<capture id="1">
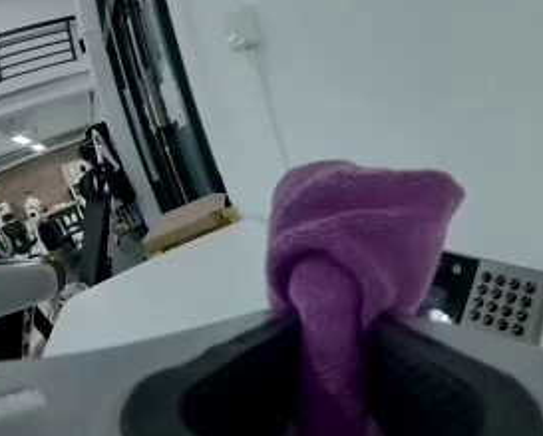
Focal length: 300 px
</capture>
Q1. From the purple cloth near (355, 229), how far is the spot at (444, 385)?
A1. The Euclidean distance from the purple cloth near (355, 229) to the spot at (444, 385) measures 5.5 centimeters.

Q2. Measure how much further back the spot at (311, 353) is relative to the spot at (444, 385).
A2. From the camera, the spot at (311, 353) is more distant than the spot at (444, 385) by 3.6 centimeters.

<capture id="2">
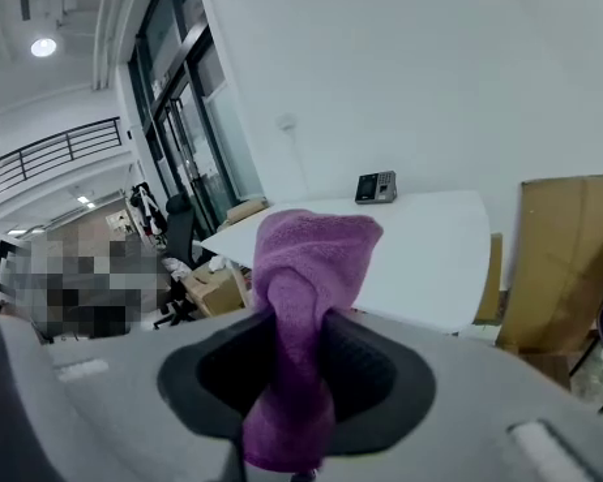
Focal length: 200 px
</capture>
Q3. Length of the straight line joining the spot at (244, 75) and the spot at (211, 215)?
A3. The Euclidean distance from the spot at (244, 75) to the spot at (211, 215) measures 223.7 centimeters.

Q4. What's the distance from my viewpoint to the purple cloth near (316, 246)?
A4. The camera sees the purple cloth near (316, 246) at a depth of 10.6 centimeters.

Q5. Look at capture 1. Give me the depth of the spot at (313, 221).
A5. Seen from the camera, the spot at (313, 221) lies at a depth of 10.7 centimeters.

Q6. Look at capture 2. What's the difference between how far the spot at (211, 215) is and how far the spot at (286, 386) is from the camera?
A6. From the viewpoint, the spot at (211, 215) is farther than the spot at (286, 386) by approximately 276.3 centimeters.

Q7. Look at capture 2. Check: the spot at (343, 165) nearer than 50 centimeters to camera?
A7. nope

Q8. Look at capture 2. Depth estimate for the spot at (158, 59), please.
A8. In camera coordinates, the spot at (158, 59) has a depth of 198.5 centimeters.

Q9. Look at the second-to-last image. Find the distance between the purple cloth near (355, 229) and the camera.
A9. From where the picture was taken, the purple cloth near (355, 229) is about 10.1 centimeters away.

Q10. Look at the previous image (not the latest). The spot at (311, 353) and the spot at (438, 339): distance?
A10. In the real scene, the spot at (311, 353) and the spot at (438, 339) are separated by 4.2 centimeters, point to point.

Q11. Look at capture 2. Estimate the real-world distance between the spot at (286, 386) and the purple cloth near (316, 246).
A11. Going straight from the spot at (286, 386) to the purple cloth near (316, 246) covers 8.0 centimeters.

